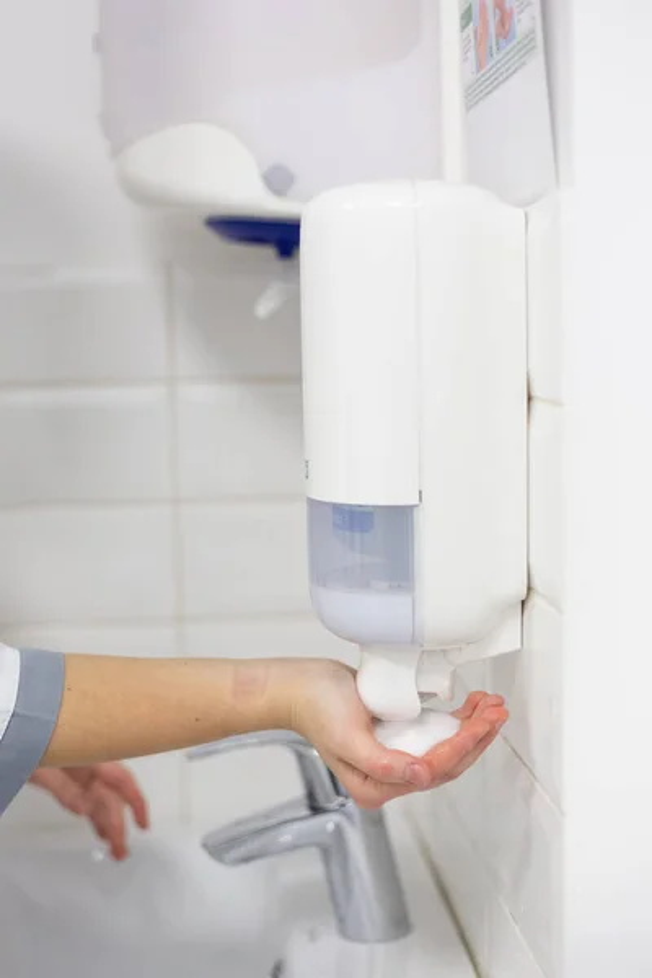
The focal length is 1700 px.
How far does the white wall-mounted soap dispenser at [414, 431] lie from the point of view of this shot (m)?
0.847 m

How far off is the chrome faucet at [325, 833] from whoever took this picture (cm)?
107.7 cm

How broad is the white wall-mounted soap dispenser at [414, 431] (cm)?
10.9 cm

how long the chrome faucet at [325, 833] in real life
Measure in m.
0.171 m

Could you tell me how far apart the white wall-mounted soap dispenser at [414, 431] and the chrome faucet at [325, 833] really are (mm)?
341 mm

